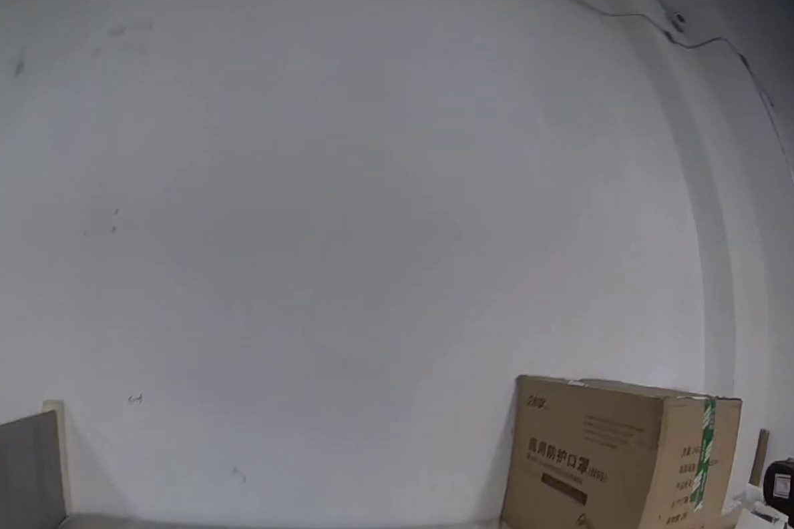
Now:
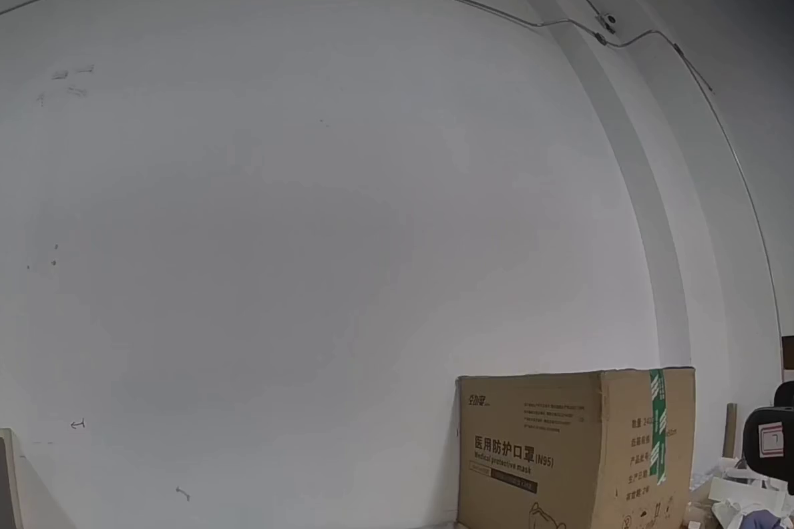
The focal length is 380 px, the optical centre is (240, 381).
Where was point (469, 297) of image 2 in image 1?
[535, 295]
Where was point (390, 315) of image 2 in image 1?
[458, 308]
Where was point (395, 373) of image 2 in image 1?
[458, 367]
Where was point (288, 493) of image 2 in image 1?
[344, 480]
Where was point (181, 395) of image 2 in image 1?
[243, 375]
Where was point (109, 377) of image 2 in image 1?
[169, 353]
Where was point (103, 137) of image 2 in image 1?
[163, 100]
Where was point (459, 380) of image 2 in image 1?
[519, 379]
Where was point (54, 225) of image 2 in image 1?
[111, 191]
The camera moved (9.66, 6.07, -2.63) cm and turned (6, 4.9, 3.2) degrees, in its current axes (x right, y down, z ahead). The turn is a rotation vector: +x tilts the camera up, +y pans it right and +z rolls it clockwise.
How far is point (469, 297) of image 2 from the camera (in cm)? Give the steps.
In image 1: (535, 295)
Lens distortion: too large to triangulate
Depth ≈ 115.8 cm
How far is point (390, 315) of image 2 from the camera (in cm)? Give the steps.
In image 1: (458, 308)
Lens distortion: too large to triangulate
Depth ≈ 115.9 cm
